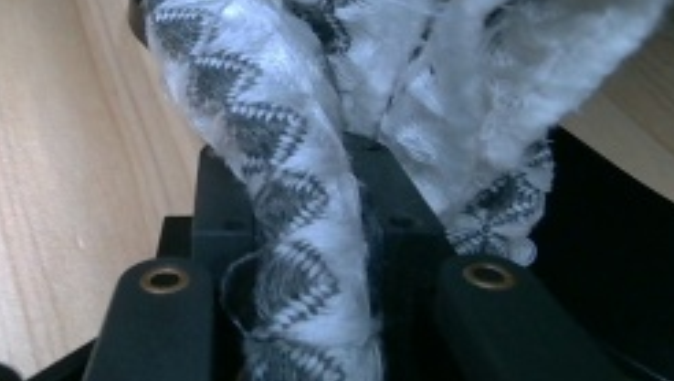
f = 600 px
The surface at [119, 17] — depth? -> 124 mm
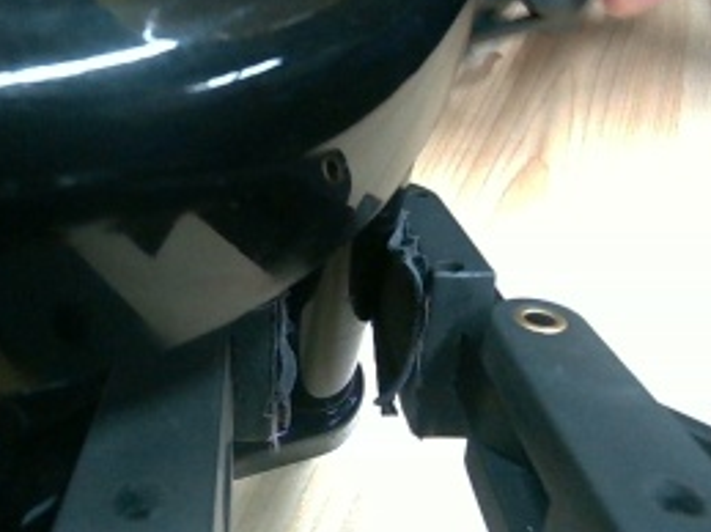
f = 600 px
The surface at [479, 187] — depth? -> 179 mm
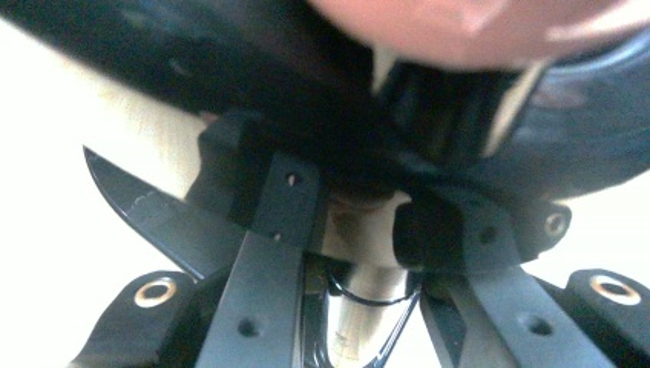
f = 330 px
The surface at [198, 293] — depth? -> 64 mm
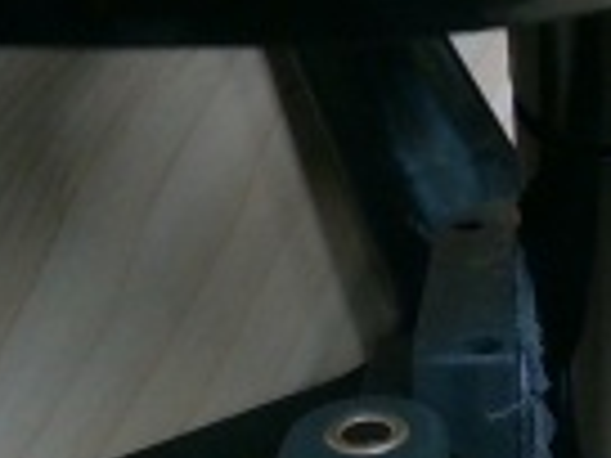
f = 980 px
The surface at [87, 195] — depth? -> 195 mm
